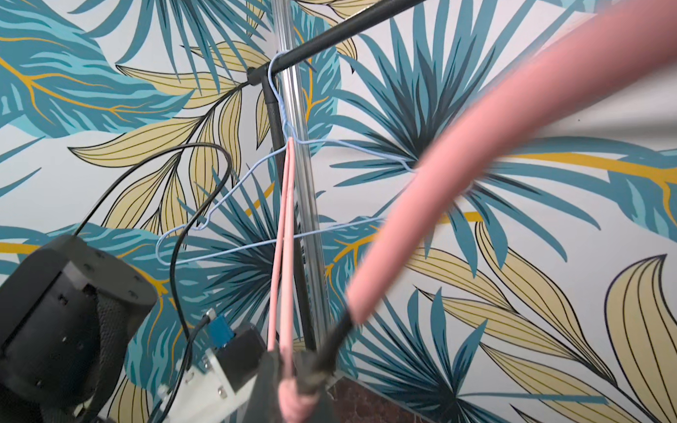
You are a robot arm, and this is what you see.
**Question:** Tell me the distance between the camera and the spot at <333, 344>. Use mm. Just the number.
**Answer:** 75

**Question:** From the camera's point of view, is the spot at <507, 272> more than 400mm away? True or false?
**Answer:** true

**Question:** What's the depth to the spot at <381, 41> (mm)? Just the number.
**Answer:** 625

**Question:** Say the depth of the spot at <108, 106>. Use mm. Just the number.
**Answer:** 484

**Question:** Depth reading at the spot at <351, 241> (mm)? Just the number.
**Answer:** 773

